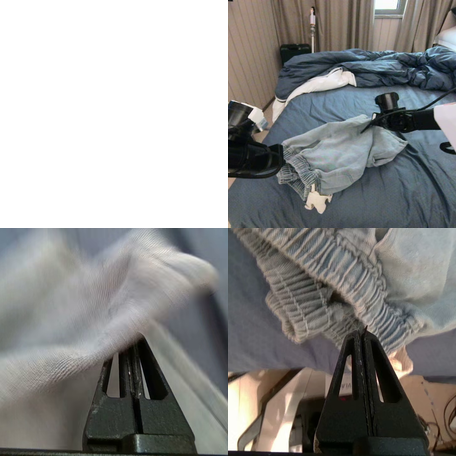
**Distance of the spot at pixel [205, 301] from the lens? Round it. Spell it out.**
twenty-one centimetres

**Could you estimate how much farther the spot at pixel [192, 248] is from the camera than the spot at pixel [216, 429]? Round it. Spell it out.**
six centimetres

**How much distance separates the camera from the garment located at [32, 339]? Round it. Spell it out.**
nineteen centimetres

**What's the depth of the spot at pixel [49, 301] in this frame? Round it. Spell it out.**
twenty centimetres

